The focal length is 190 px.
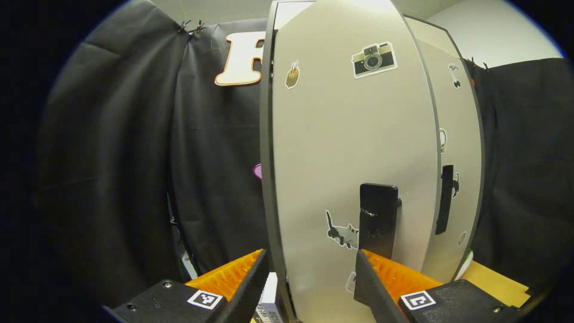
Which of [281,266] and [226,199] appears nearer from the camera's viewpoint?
[281,266]

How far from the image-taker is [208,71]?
0.651m

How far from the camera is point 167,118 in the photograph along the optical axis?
0.586m

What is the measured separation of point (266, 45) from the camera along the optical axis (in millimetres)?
316

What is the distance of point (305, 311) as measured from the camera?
0.962ft

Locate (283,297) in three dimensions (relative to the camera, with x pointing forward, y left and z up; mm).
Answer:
(329, 23, -345)

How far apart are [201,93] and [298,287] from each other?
765 millimetres

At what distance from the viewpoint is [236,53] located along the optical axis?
63.6 cm

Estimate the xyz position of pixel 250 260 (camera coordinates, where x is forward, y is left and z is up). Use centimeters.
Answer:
(12.2, 3.0, -8.2)

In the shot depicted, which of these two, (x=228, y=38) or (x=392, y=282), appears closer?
(x=392, y=282)

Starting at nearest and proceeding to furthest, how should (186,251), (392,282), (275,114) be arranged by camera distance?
(392,282)
(275,114)
(186,251)

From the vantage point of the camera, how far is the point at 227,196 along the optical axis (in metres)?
0.668

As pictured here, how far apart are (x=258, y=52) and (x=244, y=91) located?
0.650 feet

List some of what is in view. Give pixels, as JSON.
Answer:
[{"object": "small cat sticker", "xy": [341, 232]}]

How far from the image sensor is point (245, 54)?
0.635 meters

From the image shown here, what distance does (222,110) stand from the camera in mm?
661

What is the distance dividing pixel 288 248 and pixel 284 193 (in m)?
0.118

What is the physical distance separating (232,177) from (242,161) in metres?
0.078
